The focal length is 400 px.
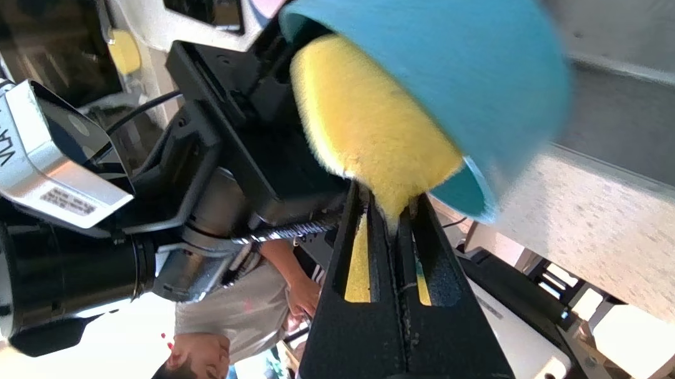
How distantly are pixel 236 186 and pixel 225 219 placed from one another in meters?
0.026

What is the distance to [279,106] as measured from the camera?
0.627 ft

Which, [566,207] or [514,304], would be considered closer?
[566,207]

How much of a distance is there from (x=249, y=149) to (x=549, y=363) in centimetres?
39.8

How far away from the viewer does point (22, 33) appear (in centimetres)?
119.3

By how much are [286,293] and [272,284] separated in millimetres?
72

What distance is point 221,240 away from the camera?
9.02 inches

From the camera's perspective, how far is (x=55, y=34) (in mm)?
1245

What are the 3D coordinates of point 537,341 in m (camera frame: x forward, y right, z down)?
(0.422, 0.216, 0.165)

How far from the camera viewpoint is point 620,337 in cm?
100.8

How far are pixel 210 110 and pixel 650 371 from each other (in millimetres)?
1250

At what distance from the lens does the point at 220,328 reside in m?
1.326

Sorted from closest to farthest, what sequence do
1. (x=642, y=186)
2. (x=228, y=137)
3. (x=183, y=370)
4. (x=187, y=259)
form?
1. (x=228, y=137)
2. (x=187, y=259)
3. (x=642, y=186)
4. (x=183, y=370)

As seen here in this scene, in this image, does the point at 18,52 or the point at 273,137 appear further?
the point at 18,52

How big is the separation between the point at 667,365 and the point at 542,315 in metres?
0.796

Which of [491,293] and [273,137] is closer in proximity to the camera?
[273,137]

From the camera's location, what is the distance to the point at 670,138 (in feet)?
1.086

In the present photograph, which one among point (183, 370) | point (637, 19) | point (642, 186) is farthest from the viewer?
point (183, 370)

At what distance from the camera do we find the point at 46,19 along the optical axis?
1211 mm

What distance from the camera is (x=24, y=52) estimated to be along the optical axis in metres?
1.216

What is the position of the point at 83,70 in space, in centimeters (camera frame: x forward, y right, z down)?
(133.2, -82.8, -38.8)

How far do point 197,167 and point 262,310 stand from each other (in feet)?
4.034

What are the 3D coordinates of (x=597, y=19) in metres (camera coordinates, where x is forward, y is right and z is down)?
(0.458, 0.302, -0.197)
